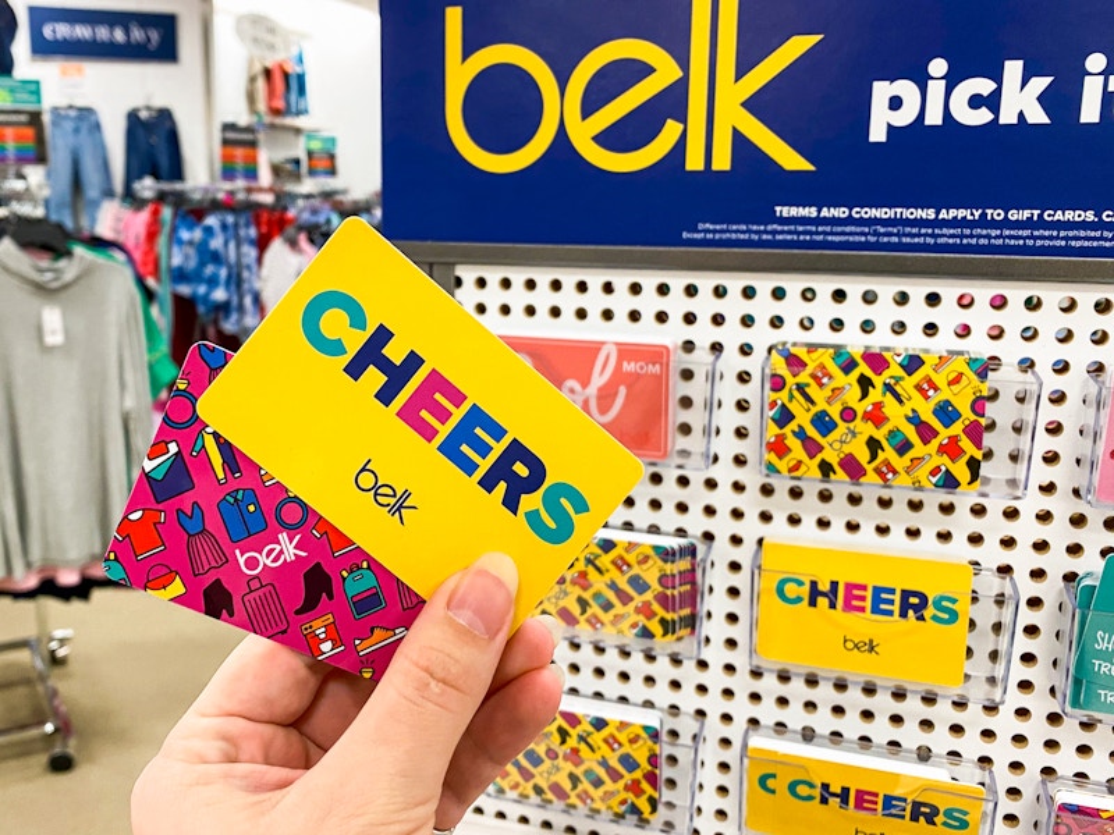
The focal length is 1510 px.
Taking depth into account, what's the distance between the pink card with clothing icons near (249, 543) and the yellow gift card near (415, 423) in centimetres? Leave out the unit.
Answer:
4.7
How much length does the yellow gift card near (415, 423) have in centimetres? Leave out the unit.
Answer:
8.6
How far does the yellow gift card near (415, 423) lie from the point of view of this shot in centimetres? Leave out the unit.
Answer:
33.1
